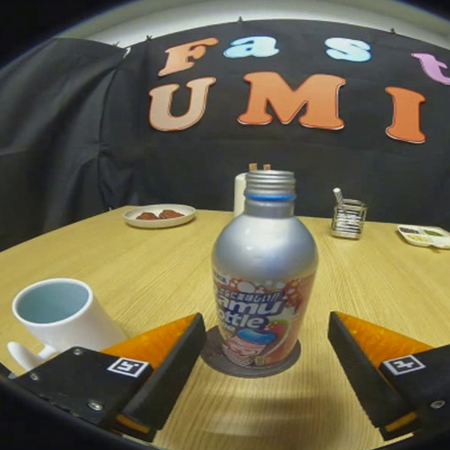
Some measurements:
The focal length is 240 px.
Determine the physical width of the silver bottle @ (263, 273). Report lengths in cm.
6.6 centimeters
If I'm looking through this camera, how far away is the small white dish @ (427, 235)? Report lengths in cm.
55.0 centimeters
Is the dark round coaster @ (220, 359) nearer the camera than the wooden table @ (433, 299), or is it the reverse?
The dark round coaster
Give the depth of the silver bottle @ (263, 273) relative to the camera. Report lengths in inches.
5.5 inches
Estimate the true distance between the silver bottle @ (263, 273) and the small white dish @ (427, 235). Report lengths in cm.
60.7 centimeters
